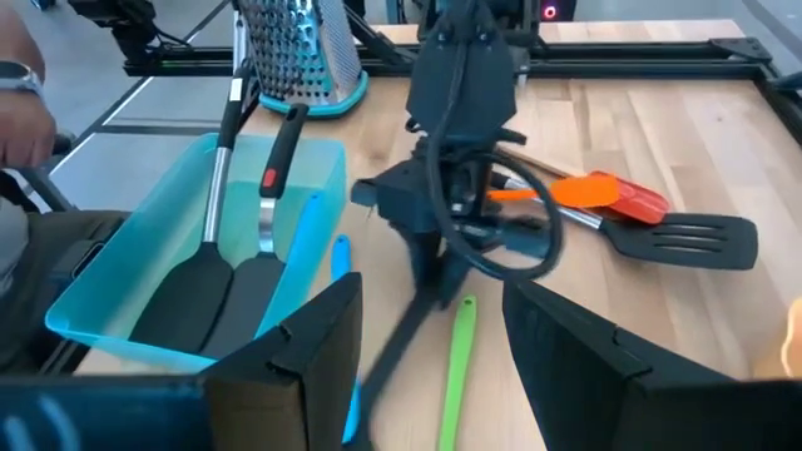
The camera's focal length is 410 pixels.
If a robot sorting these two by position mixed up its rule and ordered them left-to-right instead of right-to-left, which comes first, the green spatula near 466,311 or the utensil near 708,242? the green spatula
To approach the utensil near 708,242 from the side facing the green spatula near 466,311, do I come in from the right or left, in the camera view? left
